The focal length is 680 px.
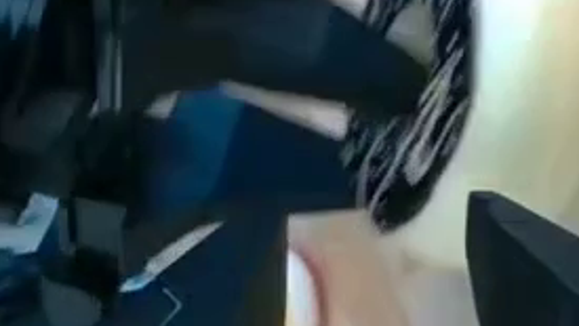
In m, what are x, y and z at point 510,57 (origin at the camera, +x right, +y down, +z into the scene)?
(0.045, -0.021, 0.136)

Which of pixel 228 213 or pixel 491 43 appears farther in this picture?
pixel 228 213

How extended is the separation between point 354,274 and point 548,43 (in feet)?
0.641

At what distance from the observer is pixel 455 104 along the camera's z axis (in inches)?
5.58

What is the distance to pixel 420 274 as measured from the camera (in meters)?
0.274

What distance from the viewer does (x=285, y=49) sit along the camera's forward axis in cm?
14.3

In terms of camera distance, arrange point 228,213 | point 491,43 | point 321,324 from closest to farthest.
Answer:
point 491,43, point 228,213, point 321,324

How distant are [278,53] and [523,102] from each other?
0.168 feet

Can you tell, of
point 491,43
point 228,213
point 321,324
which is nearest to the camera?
point 491,43

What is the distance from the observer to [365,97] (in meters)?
0.152

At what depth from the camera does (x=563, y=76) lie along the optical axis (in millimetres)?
139

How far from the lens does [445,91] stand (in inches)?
5.69

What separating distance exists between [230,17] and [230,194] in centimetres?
5.4

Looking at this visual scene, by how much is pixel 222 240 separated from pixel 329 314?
0.262 metres

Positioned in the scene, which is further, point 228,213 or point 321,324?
point 321,324

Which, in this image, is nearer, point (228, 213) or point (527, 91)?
point (527, 91)

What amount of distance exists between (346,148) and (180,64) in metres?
0.059

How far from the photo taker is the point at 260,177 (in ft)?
0.594

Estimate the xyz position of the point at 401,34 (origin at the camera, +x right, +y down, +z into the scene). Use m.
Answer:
(0.026, -0.030, 0.159)

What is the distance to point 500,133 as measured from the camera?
0.139m

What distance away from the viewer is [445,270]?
259 millimetres

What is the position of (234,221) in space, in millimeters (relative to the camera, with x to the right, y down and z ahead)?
(-7, 8, 95)

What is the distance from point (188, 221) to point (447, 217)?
0.067 metres
